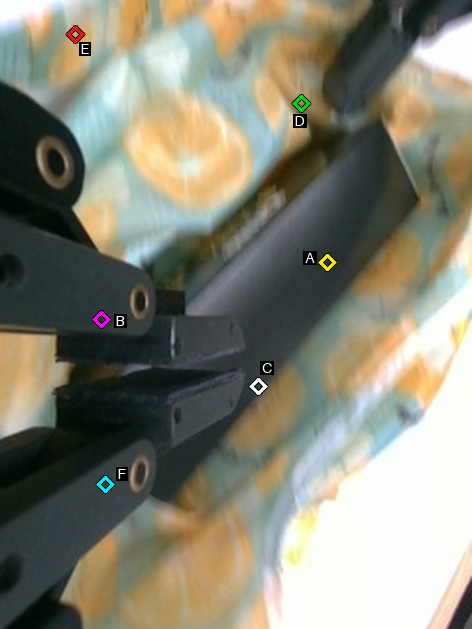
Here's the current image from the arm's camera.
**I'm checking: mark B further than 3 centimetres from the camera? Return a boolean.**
True

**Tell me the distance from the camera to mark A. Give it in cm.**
18.3 centimetres.

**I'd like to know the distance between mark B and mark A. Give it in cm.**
13.7 centimetres.

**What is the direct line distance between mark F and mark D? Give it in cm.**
18.8 centimetres.

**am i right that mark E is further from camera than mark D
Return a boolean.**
False

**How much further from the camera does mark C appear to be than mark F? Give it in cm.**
10.9 centimetres.

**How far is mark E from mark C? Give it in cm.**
14.3 centimetres.

